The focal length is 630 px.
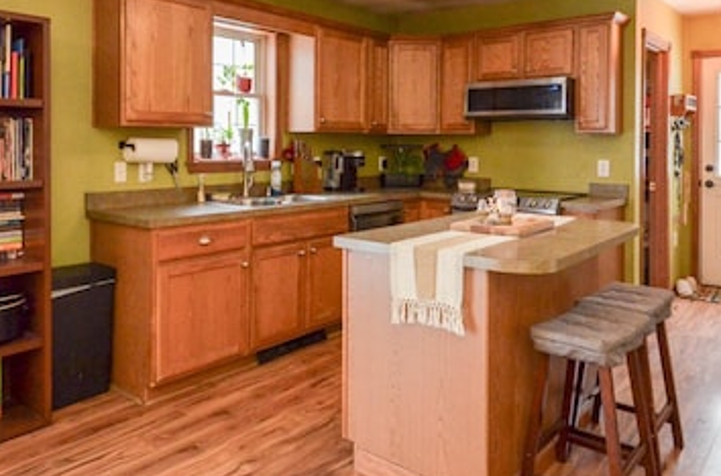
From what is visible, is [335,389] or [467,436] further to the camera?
[335,389]

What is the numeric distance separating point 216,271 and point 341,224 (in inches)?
40.7

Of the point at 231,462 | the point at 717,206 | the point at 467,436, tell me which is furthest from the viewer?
the point at 717,206

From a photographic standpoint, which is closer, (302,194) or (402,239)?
(402,239)

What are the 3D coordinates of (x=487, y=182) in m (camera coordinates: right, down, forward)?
(1.03, -0.47, 5.24)

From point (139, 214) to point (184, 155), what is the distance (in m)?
0.75

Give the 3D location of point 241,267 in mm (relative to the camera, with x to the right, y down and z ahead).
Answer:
(-656, 155, 3401)

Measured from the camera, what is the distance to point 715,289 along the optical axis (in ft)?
19.0

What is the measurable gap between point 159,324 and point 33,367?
59cm

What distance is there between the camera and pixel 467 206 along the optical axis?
4487mm

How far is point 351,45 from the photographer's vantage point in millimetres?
4627

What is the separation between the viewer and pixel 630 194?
14.9ft

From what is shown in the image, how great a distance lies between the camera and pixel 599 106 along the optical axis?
14.4 ft

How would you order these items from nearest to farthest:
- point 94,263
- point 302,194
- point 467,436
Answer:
1. point 467,436
2. point 94,263
3. point 302,194

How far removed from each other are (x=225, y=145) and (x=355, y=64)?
1.25 meters

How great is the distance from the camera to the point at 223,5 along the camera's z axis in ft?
11.7

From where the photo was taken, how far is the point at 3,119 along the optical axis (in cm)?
270

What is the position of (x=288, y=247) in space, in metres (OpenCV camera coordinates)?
(-0.43, 0.05, 3.69)

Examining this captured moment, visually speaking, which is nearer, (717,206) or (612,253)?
(612,253)

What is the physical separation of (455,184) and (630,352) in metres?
3.10

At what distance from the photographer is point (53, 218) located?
3101 mm

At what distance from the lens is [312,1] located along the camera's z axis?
4.65 metres

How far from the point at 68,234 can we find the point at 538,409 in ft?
7.89
